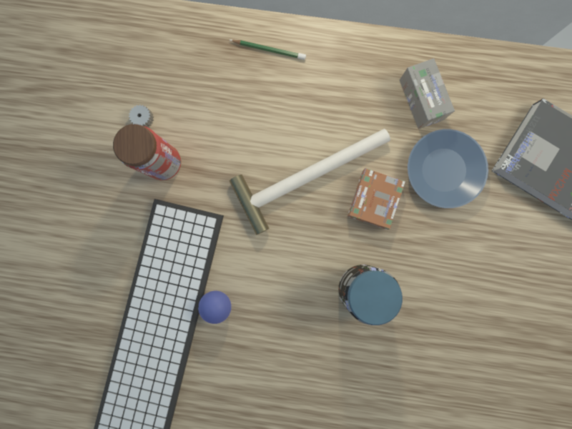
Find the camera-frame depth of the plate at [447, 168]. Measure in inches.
29.2
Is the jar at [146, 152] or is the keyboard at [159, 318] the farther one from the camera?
keyboard
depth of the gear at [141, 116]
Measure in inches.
29.9
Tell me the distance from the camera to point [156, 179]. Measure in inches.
29.8
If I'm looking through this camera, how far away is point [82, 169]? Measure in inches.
29.9
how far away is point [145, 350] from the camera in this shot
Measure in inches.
28.3
